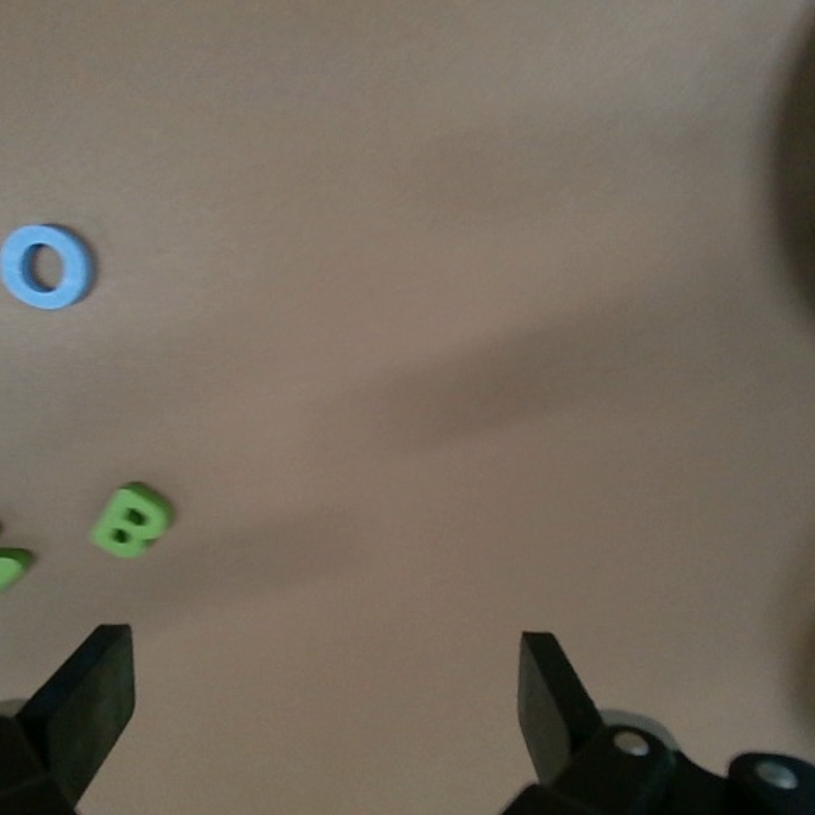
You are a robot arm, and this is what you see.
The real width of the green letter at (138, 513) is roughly 3 centimeters.
